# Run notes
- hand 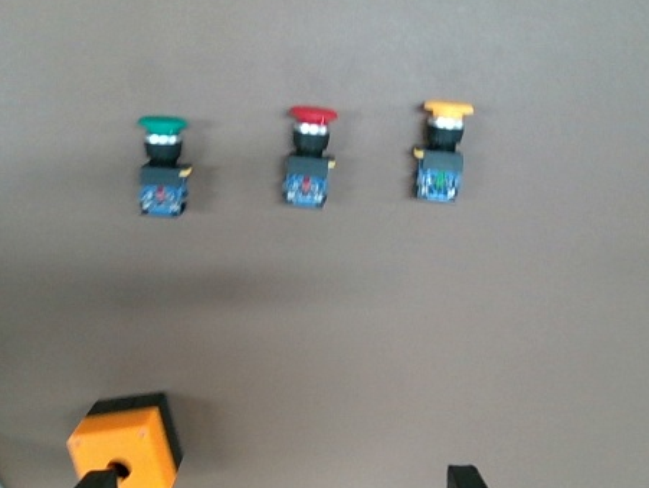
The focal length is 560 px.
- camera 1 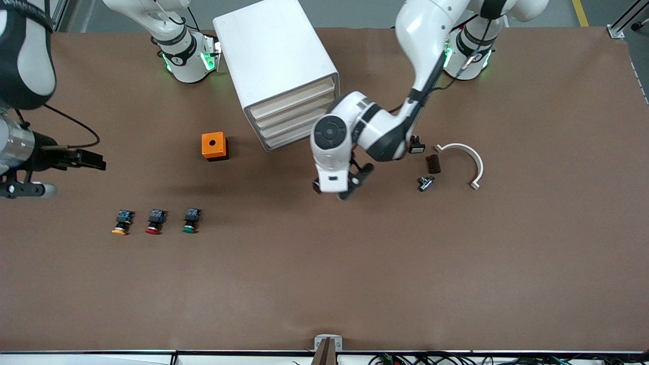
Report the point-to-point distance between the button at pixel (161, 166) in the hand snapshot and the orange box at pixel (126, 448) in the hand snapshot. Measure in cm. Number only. 24.3
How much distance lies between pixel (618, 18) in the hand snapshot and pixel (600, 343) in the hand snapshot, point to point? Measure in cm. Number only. 28.2
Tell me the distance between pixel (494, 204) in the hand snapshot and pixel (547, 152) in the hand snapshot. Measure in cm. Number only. 6.1
